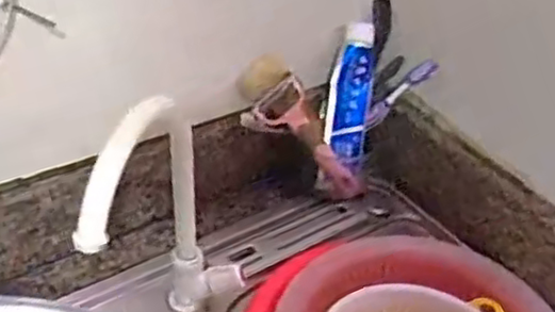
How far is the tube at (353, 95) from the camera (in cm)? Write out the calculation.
Edges: (360, 21), (341, 161)
True size ≈ 16.2 cm
Size in the image = sqrt((360 - 341)^2 + (161 - 21)^2) = 141 px
Focal length ≈ 720 px
Depth = focal length * true size / size in the image = 720 * 16.2 / 141 = 82.7 cm
